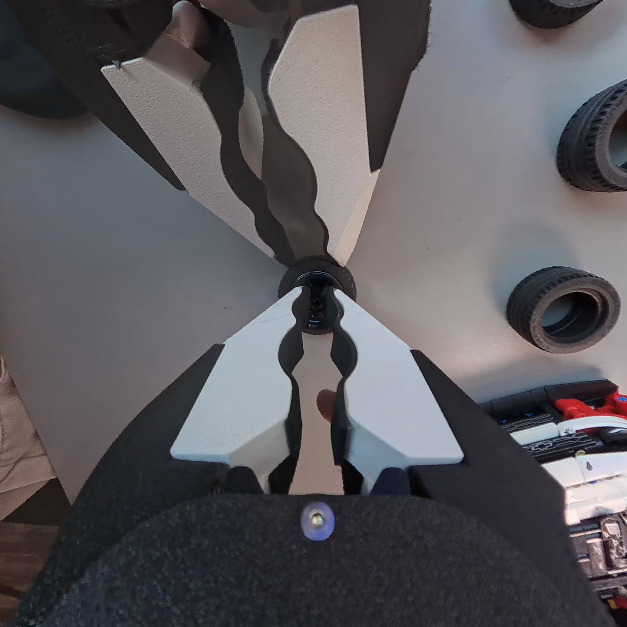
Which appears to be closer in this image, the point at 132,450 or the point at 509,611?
the point at 509,611

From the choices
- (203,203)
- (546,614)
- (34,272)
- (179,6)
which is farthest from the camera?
(34,272)

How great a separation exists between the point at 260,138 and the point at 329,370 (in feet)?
0.445

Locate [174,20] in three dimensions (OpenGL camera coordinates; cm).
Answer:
(-3.8, 8.0, -8.2)

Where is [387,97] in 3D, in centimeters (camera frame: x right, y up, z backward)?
(1.9, 5.5, -7.5)

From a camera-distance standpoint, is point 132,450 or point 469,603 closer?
point 469,603

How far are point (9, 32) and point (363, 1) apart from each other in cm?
15.5

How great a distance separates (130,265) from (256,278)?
7.4cm

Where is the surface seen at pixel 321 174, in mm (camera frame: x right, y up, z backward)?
(3, 45, -97)

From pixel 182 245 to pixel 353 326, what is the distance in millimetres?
117

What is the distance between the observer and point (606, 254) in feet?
0.498

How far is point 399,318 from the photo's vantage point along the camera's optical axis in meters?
0.174

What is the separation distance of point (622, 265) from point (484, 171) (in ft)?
0.303

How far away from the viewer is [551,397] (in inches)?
7.02

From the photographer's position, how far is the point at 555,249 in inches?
6.03

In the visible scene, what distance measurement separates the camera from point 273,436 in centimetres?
6.8

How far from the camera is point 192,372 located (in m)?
0.085

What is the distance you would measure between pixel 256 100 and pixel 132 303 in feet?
0.437

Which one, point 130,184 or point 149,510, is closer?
point 149,510

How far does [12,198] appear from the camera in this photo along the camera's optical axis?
16.4cm

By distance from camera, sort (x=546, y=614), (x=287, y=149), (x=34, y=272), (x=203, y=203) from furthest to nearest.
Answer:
1. (x=34, y=272)
2. (x=287, y=149)
3. (x=203, y=203)
4. (x=546, y=614)

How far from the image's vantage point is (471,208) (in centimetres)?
14.9

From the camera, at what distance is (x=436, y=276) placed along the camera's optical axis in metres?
0.163
